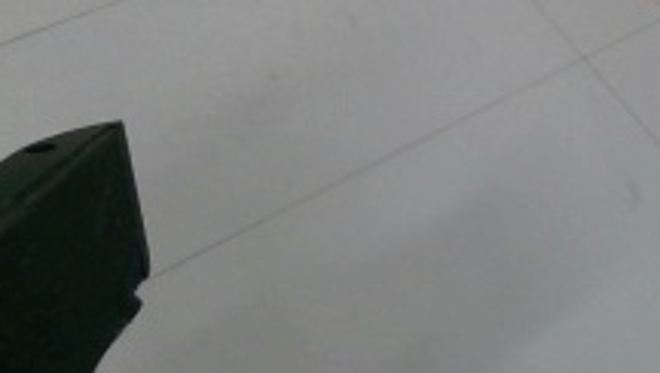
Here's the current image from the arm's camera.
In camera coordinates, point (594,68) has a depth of 8.3 in.
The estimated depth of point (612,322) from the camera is 6.7 in.
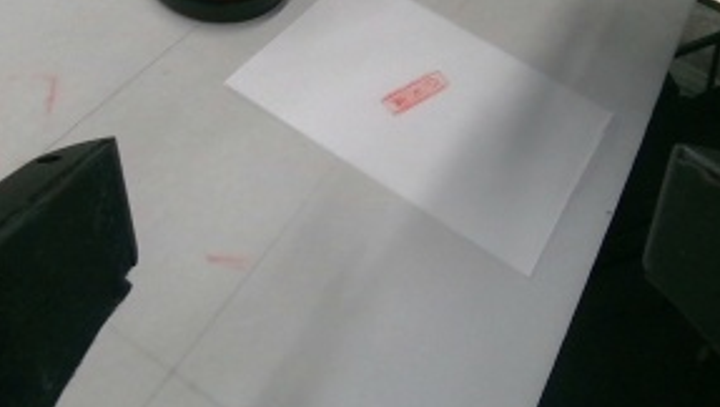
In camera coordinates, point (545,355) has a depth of 7.6 in.
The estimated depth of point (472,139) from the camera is 9.4 in.
